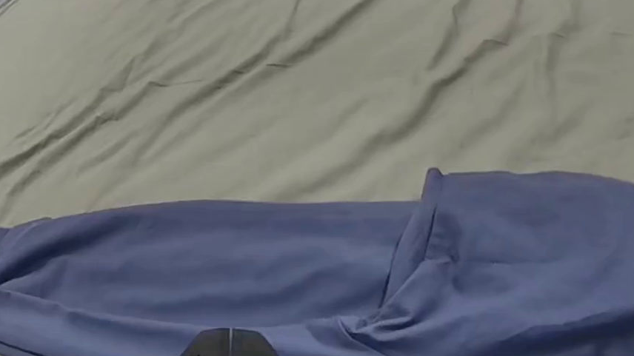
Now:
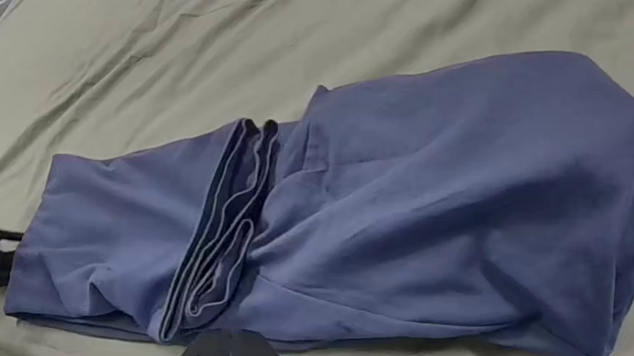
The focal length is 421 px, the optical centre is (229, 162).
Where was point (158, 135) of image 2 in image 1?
[119, 204]
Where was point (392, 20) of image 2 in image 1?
[346, 124]
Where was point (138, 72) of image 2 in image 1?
[103, 134]
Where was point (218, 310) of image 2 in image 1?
out of view
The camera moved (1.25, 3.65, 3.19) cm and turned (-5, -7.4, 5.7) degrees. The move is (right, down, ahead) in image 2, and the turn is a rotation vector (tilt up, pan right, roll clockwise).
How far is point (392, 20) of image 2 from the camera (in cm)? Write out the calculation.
In image 1: (346, 124)
Lens distortion: too large to triangulate
Depth by eye ≈ 30.5 cm
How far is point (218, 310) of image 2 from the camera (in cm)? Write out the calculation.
In image 1: out of view, so can't triangulate
Depth by eye ≈ 22.3 cm
